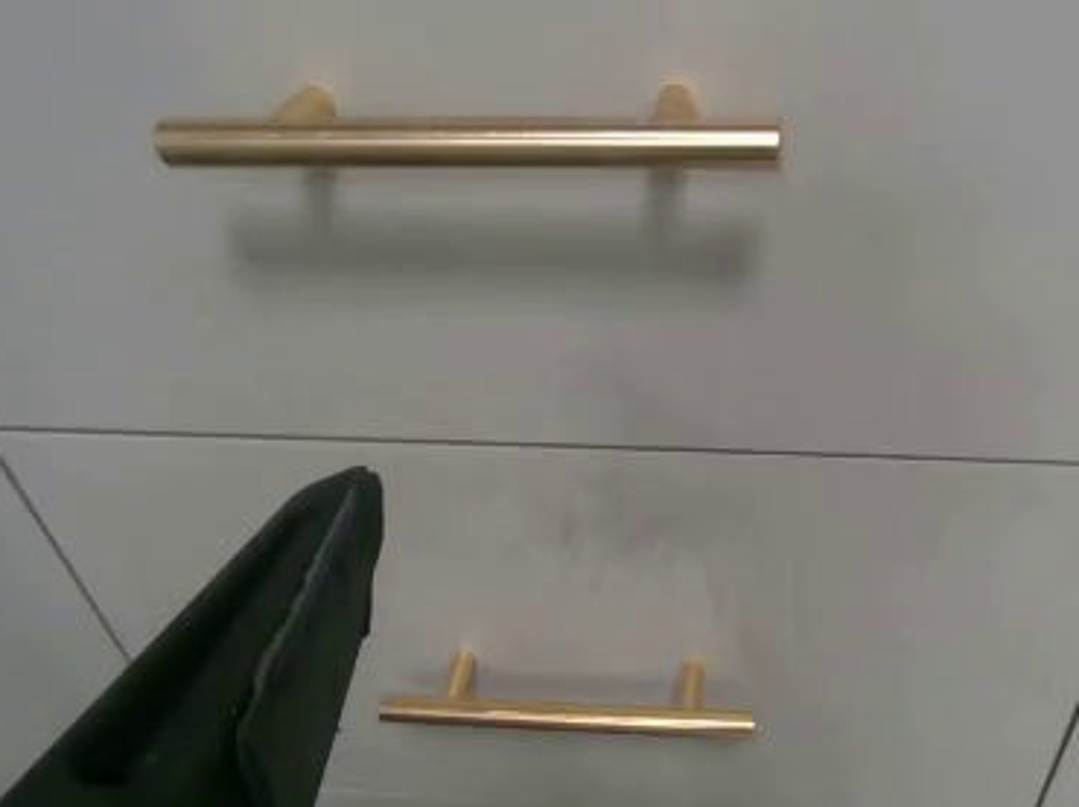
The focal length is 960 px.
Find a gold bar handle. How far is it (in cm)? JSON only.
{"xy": [304, 135], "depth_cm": 22.3}
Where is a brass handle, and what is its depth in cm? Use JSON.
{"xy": [459, 709], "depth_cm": 40.8}
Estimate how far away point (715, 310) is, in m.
0.287
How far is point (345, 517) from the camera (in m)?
0.110
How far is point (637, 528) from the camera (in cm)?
35.5
